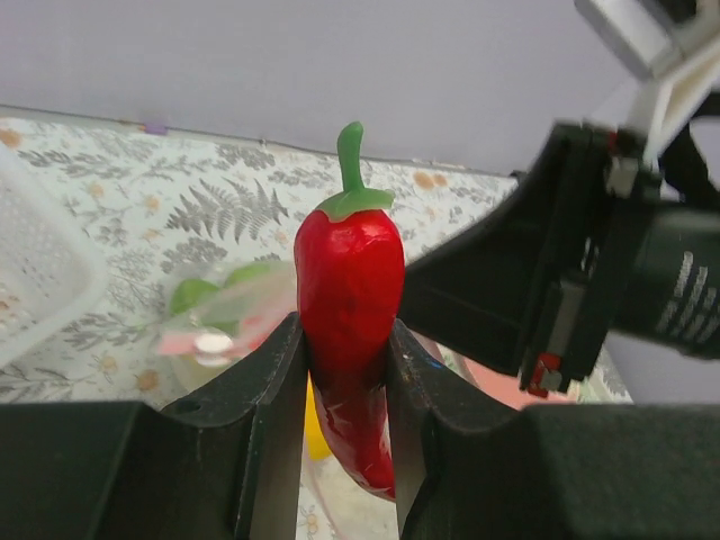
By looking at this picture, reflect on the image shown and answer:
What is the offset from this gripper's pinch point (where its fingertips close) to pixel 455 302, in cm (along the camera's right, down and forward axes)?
(4.7, -0.6, 4.5)

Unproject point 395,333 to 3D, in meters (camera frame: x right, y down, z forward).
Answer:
(0.012, 0.017, 0.123)

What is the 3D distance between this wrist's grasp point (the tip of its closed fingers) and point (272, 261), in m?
0.399

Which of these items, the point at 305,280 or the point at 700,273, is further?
the point at 700,273

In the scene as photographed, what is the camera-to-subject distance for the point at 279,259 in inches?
21.36

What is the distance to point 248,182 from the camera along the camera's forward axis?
1.911 feet

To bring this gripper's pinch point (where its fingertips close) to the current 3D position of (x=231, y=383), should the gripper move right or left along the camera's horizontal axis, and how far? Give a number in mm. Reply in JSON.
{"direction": "left", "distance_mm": 23}

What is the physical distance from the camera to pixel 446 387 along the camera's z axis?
0.281 ft

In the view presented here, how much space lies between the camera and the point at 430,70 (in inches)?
24.55

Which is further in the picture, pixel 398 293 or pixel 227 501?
pixel 398 293

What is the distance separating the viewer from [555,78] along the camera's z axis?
0.701 m

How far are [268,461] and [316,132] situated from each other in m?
0.652

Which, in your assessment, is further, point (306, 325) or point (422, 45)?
point (422, 45)

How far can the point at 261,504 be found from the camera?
6.6cm

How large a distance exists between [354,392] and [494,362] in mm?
84

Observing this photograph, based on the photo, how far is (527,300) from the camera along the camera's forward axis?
173mm

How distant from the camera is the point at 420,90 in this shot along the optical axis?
651 mm

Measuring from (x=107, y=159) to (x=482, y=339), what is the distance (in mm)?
494

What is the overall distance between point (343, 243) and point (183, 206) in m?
0.464

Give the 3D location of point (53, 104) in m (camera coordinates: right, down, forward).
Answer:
(-0.354, -0.202, 0.518)

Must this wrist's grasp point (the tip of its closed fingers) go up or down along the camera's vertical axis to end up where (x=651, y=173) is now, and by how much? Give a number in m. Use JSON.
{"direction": "up", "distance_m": 0.048}

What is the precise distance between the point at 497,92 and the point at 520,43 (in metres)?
0.086

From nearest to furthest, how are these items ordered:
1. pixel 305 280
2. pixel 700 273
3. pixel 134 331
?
pixel 305 280 < pixel 700 273 < pixel 134 331

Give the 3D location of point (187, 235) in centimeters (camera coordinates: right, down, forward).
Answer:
(-18.7, -4.4, 50.4)

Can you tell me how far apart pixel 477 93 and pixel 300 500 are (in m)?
0.619

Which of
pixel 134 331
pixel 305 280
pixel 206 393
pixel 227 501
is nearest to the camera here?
pixel 227 501

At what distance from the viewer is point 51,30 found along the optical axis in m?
0.449
